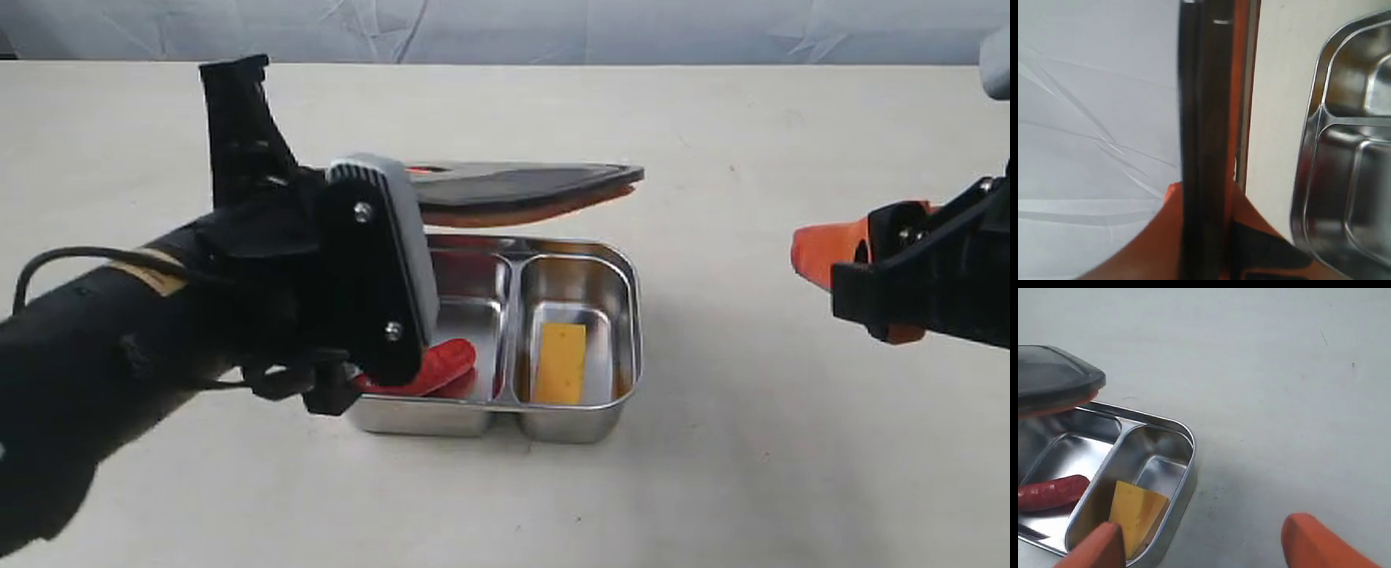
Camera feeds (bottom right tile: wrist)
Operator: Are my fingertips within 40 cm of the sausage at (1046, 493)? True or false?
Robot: true
